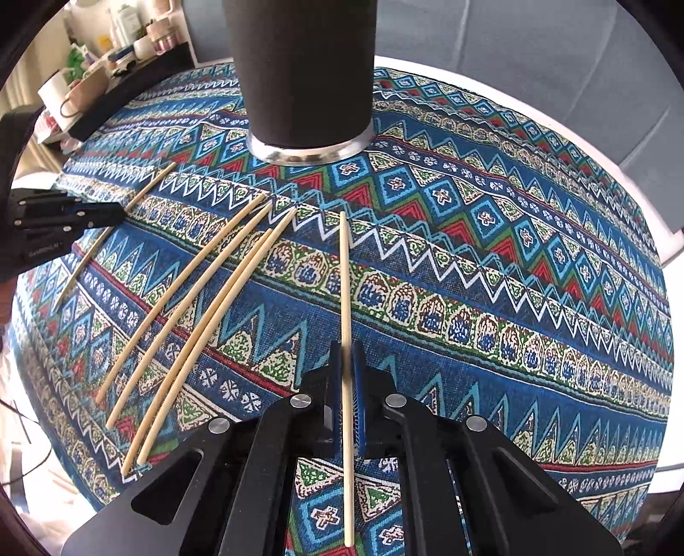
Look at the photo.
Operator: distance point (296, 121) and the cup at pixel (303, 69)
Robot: 0.042 meters
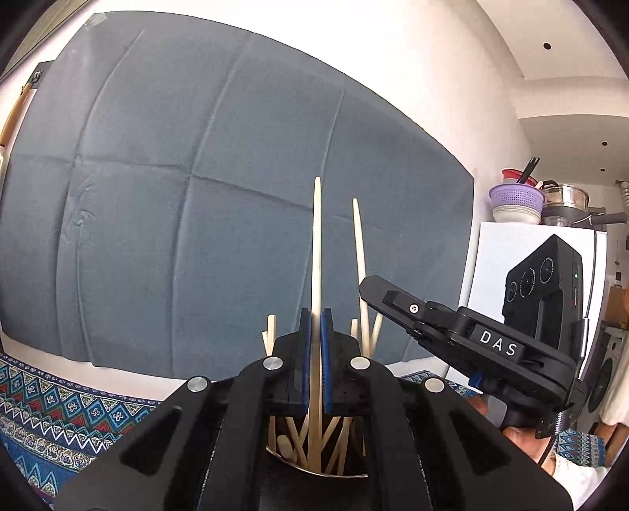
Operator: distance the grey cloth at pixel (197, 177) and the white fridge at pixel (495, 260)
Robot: 0.863 meters
